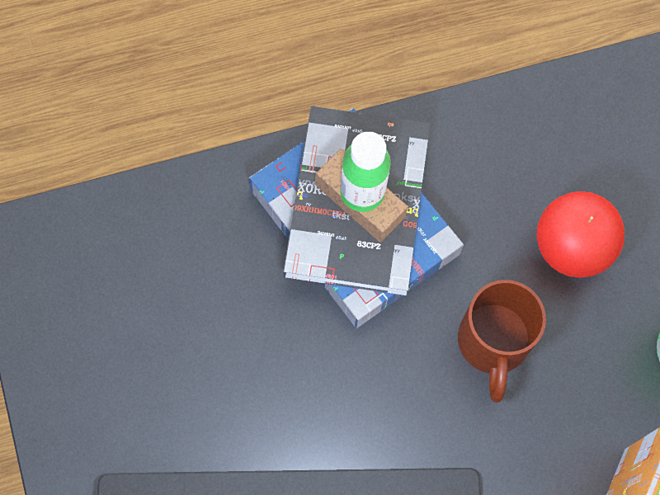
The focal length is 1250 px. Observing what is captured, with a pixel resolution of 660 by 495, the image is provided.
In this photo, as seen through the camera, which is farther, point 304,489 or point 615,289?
point 615,289

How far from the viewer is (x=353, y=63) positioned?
2315 millimetres

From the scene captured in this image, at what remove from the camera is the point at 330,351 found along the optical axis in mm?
1217

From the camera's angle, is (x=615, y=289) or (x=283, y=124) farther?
(x=283, y=124)

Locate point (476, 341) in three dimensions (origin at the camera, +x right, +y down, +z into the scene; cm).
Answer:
(13.5, 8.7, 114.8)

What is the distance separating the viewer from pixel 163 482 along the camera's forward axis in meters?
1.161

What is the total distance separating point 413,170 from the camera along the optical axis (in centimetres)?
122.1

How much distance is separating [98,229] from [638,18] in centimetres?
144.1

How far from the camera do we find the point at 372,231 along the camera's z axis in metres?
1.188

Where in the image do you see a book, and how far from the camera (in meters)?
(332, 229), 1.200 meters

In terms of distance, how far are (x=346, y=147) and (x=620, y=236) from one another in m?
0.279

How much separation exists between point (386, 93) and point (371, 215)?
115.7cm

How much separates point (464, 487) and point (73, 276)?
432 mm

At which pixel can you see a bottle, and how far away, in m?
[365,172], 1.092 m

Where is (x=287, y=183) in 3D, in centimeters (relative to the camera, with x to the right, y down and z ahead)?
(-4.2, -6.3, 123.3)

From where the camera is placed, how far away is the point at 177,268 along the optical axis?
1239 mm

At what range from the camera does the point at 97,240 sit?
49.03 inches

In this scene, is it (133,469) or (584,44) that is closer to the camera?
(133,469)

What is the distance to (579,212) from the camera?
118.7cm
